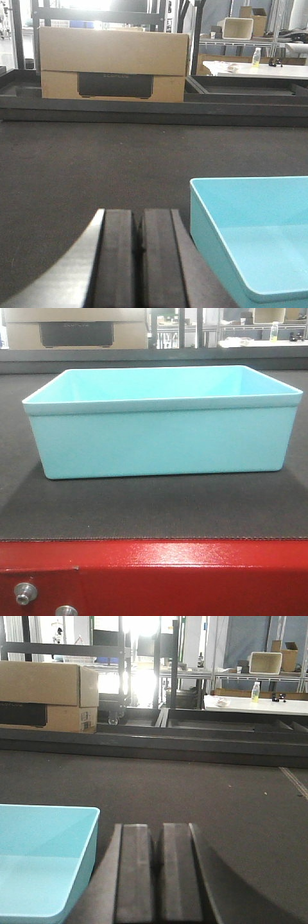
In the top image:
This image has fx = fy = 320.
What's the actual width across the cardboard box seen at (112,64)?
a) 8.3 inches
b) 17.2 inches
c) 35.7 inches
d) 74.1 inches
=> a) 8.3 inches
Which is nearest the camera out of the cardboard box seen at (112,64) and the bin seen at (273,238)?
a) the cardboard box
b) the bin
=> b) the bin
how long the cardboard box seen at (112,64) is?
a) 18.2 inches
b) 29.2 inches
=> a) 18.2 inches
